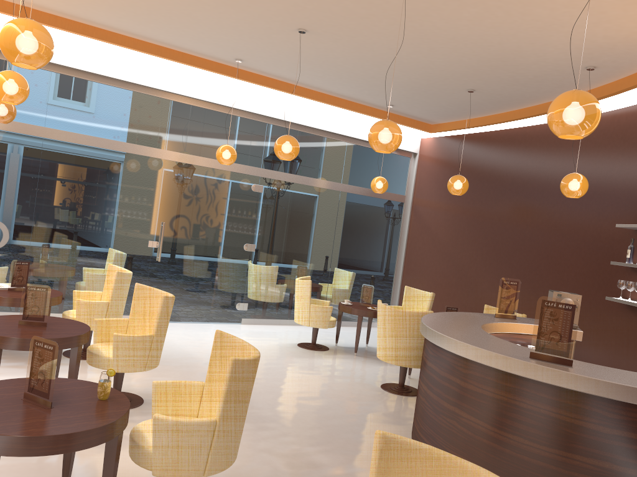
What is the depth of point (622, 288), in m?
6.41
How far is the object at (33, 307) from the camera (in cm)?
445.6
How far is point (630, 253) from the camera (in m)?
6.35
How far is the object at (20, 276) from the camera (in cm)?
589.6
